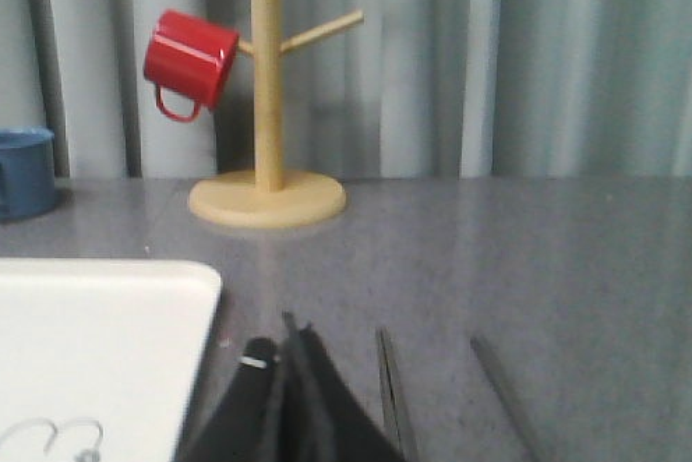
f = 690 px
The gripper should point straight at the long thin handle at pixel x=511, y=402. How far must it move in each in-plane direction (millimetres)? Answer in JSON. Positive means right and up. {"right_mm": 114, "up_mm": -144}
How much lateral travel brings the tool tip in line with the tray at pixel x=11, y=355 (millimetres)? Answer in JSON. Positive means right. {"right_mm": -152}
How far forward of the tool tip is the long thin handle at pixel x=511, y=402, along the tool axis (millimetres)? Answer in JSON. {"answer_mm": 189}
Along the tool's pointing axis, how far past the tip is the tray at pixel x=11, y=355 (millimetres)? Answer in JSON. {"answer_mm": 234}
